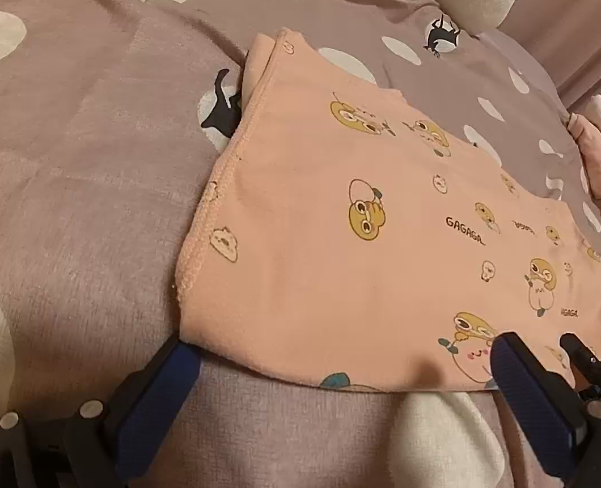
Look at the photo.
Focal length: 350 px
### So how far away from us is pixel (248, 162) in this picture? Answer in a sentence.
From the lens, pixel (248, 162) is about 13.6 centimeters away.

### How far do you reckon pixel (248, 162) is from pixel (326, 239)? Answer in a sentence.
The 3D distance between pixel (248, 162) and pixel (326, 239) comes to 4.4 centimeters.

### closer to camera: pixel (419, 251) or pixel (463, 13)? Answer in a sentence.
Looking at pixel (419, 251) and pixel (463, 13), what sits nearer the lens is pixel (419, 251).

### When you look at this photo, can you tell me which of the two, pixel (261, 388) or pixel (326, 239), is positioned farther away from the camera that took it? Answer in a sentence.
Of pixel (261, 388) and pixel (326, 239), the one farther from the camera is pixel (326, 239).

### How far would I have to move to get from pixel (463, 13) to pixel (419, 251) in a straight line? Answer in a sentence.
In the real scene, pixel (463, 13) and pixel (419, 251) are separated by 58.9 centimeters, point to point.

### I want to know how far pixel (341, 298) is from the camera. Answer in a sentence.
The scene depth at pixel (341, 298) is 12.6 centimeters.

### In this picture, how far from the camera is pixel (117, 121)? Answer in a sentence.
Seen from the camera, pixel (117, 121) lies at a depth of 13.3 centimeters.

